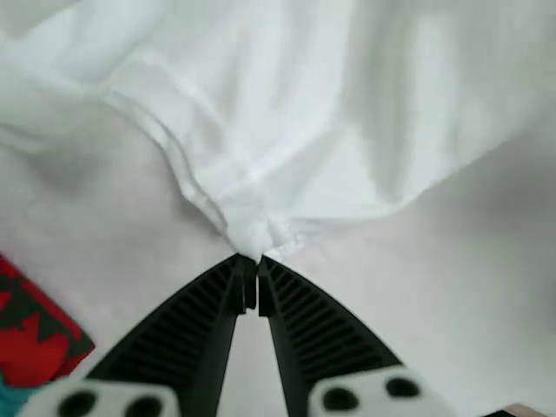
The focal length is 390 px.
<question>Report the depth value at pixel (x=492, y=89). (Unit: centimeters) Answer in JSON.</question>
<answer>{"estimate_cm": 13.1}</answer>
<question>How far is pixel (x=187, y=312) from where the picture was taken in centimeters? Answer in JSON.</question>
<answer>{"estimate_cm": 9.9}</answer>
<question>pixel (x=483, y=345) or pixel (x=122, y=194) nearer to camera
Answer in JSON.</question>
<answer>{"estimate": "pixel (x=122, y=194)"}</answer>
